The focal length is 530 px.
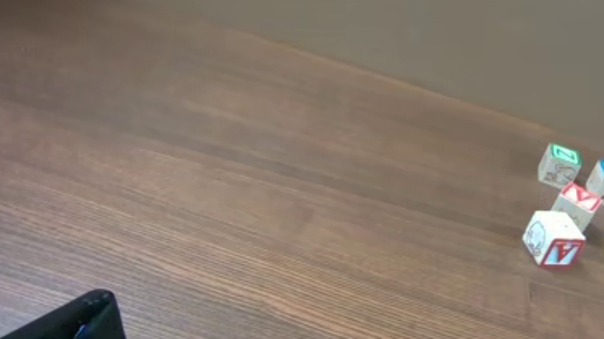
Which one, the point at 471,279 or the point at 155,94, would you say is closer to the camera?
the point at 471,279

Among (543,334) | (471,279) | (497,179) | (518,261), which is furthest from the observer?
(497,179)

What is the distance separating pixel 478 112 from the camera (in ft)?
1.879

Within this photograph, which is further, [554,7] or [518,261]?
[554,7]

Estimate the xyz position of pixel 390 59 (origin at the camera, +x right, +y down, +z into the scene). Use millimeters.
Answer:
(104, -129, 602)

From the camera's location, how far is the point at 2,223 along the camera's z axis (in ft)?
1.105

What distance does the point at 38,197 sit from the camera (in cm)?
35.9

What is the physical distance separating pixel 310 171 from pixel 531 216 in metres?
0.190

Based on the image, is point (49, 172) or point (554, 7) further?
point (554, 7)

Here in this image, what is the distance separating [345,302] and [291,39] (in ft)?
1.279

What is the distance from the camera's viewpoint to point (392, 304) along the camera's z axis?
325 mm

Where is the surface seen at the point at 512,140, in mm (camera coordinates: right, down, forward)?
(224, -30, 536)

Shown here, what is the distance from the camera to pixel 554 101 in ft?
1.849

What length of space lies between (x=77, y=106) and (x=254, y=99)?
0.147 m

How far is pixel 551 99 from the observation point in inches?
22.20

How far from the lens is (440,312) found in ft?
1.069

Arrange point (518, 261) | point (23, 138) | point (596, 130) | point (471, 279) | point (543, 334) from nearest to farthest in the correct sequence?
point (543, 334), point (471, 279), point (518, 261), point (23, 138), point (596, 130)

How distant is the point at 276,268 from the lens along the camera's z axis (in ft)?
1.105

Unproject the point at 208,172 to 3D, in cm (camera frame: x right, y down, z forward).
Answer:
(-6.7, 0.2, 40.6)

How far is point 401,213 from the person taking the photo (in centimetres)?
40.2

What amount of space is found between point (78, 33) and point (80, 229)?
11.66 inches

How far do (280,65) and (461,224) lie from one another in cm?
27.9

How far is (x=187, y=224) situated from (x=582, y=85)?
44.5 cm
